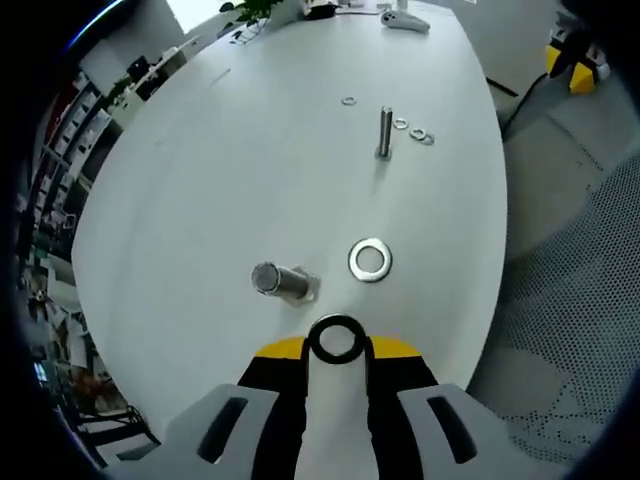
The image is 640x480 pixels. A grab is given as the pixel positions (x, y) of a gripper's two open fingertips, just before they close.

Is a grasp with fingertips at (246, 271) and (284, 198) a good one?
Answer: No

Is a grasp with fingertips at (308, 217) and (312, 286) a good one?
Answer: No

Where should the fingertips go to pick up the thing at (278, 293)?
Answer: [[248, 283], [326, 282]]

